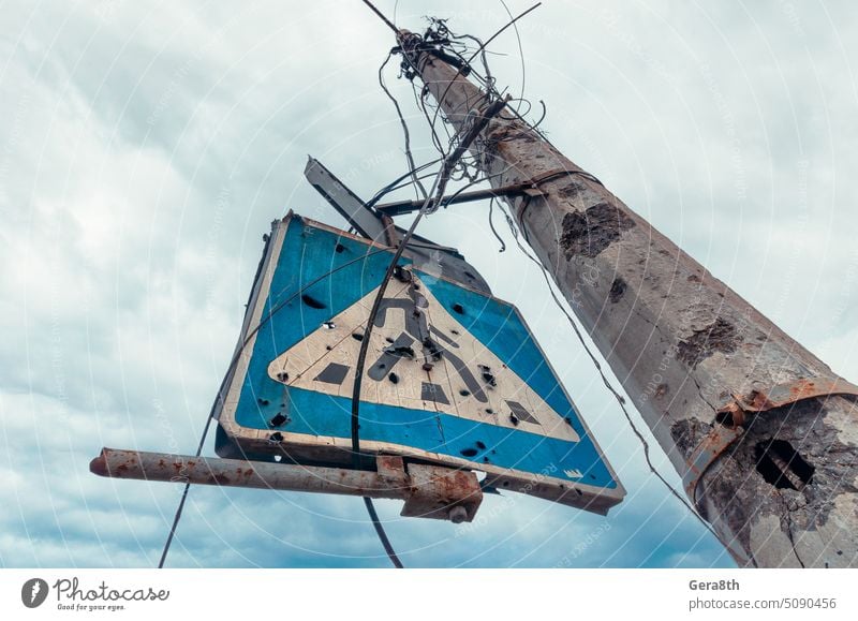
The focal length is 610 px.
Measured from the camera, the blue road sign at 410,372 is 1.220 meters away.
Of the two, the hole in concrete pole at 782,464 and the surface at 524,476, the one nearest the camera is the hole in concrete pole at 782,464.
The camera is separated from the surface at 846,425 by 0.721 meters.
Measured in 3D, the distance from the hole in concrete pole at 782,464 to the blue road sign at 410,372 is 0.670 meters.
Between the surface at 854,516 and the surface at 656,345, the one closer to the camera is the surface at 854,516.
